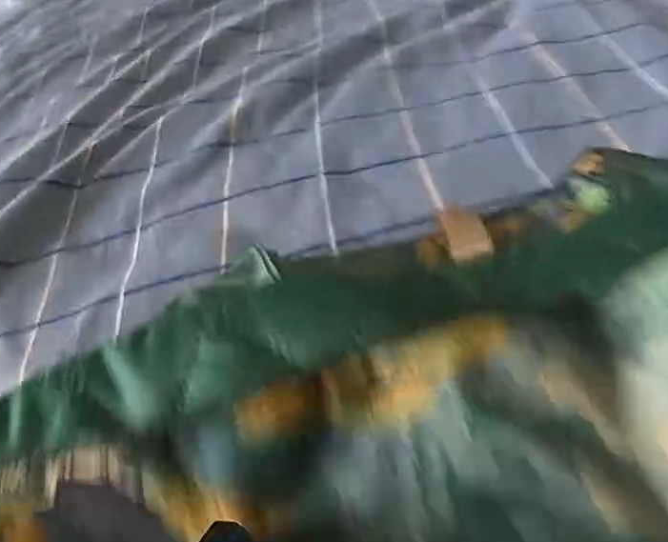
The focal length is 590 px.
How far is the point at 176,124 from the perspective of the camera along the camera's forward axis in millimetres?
354

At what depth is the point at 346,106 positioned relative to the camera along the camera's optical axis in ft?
1.095

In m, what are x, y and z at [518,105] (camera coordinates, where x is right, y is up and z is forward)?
(0.097, 0.094, 0.304)

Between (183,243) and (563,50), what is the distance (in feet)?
0.857

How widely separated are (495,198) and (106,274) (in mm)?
183

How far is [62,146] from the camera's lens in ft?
1.212

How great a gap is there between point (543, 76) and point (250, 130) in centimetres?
17.4

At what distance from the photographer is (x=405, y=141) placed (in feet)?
0.975

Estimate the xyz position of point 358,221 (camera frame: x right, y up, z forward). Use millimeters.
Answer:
(10, 22, 257)

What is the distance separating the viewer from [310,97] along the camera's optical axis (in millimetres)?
346

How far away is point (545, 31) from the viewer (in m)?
0.370

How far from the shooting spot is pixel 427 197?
0.854 ft

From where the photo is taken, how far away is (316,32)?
0.429 metres

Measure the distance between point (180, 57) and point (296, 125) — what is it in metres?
0.186

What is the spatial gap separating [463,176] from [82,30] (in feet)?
1.960

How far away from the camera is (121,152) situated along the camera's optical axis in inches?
13.47

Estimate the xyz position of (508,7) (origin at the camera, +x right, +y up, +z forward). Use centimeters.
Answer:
(12.3, 21.2, 41.5)
